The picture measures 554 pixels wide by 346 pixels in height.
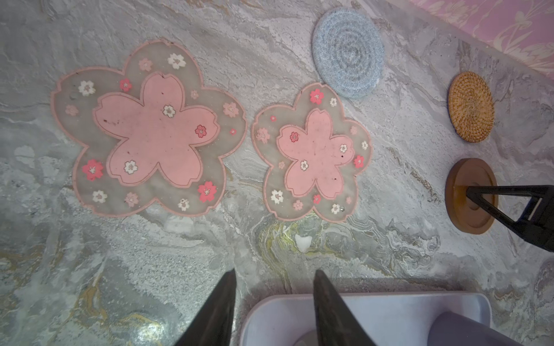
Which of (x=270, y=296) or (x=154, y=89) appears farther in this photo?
(x=270, y=296)

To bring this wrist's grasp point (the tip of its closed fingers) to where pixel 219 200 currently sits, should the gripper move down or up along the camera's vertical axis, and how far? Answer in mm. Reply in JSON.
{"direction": "up", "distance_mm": 23}

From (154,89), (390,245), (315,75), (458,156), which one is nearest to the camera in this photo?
(154,89)

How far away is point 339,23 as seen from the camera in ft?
0.777

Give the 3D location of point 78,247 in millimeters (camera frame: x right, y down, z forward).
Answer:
(-160, 59, 158)

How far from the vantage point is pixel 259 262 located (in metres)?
0.203

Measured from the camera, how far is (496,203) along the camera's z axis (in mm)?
311

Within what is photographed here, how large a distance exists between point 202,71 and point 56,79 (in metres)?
0.112

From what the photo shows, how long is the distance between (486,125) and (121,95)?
50.5 centimetres

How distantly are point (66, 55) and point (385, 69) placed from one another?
0.342 meters

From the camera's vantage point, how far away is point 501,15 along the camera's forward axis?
31.1 cm

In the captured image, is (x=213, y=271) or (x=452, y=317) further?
(x=452, y=317)

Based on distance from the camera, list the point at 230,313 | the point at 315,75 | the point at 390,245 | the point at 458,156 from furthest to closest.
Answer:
the point at 458,156 → the point at 390,245 → the point at 315,75 → the point at 230,313

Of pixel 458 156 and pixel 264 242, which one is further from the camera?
pixel 458 156

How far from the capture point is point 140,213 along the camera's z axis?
172mm

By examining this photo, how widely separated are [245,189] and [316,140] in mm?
98

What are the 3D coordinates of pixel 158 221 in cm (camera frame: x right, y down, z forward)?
(-10.6, 4.4, 17.6)

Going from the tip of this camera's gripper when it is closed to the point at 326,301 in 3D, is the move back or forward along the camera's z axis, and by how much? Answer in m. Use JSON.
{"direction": "back", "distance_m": 0.022}

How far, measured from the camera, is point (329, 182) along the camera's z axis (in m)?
0.231

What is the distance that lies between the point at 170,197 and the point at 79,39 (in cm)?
14.4

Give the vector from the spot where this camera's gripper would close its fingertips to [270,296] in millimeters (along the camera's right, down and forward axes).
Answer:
(-4, 70, 103)

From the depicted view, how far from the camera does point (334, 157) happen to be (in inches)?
9.22

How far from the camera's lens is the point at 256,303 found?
0.656ft

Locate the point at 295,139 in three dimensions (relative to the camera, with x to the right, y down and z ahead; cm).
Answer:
(2.3, -3.2, 21.9)

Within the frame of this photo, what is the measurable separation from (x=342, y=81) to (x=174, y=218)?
23.3 centimetres

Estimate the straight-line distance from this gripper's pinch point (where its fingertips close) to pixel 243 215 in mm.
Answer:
110

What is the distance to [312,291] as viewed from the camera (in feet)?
0.721
